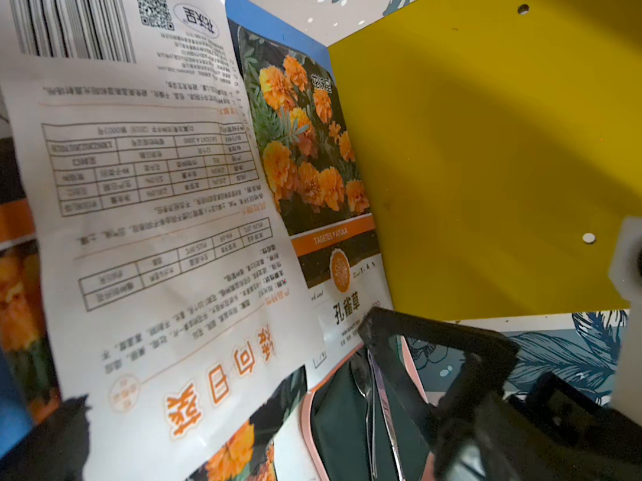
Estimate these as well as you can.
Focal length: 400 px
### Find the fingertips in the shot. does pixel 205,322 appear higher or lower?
higher

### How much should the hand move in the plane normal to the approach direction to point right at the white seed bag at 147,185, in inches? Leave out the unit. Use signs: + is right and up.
[-1.9, 1.0]

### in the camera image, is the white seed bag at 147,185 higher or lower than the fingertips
higher

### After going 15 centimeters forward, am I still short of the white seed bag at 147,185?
nope

